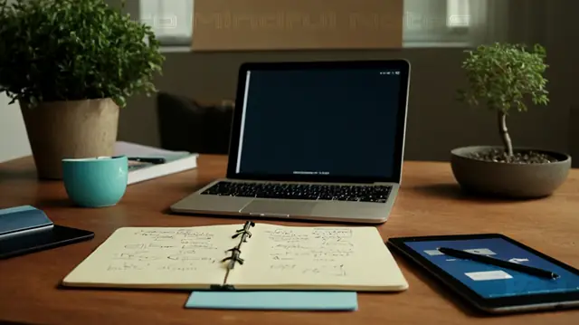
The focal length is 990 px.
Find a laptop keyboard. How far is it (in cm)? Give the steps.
Location: (300, 192)
Edge pixels: (204, 190), (389, 194)
Apparent size = sqrt((389 - 204)**2 + (194 - 190)**2) = 185 px
Real size ~ 24.6 cm
Depth = focal length * real size / apparent size = 990 * 24.6 / 185 = 131.6 cm
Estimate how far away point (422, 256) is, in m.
1.035
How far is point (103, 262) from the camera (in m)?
1.036
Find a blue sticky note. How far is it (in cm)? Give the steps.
Location: (273, 300)
Edge pixels: (186, 301), (356, 301)
Apparent size = 356 - 186 = 170 px
Real size ~ 16.2 cm
Depth = focal length * real size / apparent size = 990 * 16.2 / 170 = 94.3 cm
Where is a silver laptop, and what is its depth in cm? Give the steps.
Location: (312, 143)
Edge pixels: (173, 210), (406, 98)
Apparent size = sqrt((406 - 173)**2 + (210 - 98)**2) = 259 px
Real size ~ 36.9 cm
Depth = focal length * real size / apparent size = 990 * 36.9 / 259 = 141.0 cm
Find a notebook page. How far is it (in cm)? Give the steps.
Location: (317, 260)
Edge pixels: (242, 254), (397, 265)
Apparent size = sqrt((397 - 242)**2 + (265 - 254)**2) = 155 px
Real size ~ 16.2 cm
Depth = focal length * real size / apparent size = 990 * 16.2 / 155 = 103.5 cm
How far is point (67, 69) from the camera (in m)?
1.393
